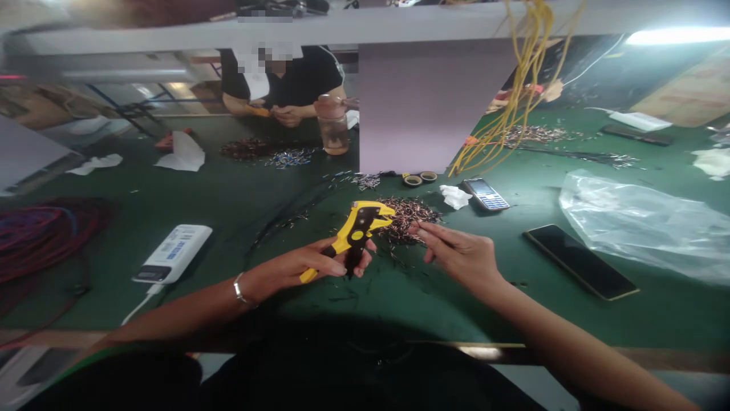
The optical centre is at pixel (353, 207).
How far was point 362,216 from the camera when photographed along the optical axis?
230mm

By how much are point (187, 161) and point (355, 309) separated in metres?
0.712

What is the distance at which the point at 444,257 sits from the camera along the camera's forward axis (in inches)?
8.74

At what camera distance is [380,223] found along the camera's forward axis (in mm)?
256

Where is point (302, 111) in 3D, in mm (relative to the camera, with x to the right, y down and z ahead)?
(-186, -462, 658)

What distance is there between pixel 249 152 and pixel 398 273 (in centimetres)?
64.1

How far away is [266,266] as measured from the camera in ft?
0.830

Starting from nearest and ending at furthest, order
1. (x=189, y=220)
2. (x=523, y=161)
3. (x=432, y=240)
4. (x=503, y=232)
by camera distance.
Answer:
(x=432, y=240) → (x=503, y=232) → (x=189, y=220) → (x=523, y=161)

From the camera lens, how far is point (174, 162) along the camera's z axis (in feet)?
1.854

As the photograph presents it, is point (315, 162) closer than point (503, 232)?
No

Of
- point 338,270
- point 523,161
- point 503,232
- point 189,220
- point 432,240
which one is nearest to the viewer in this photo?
point 338,270

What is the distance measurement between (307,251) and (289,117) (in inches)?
25.17

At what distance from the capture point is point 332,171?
52.4 cm

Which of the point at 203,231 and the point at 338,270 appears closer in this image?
the point at 338,270

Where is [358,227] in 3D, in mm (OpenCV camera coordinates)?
(6, 33, 235)

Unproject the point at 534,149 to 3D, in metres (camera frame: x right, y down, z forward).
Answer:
(0.573, -0.244, 0.572)

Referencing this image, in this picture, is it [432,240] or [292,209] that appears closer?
[432,240]

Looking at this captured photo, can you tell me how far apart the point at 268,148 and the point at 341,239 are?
57.1 cm

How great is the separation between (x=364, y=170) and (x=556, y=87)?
68.9 cm

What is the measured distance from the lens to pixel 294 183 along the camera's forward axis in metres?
0.504

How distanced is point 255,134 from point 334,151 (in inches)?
15.06

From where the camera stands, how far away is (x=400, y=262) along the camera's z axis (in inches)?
13.78

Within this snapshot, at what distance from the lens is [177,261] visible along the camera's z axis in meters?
0.348
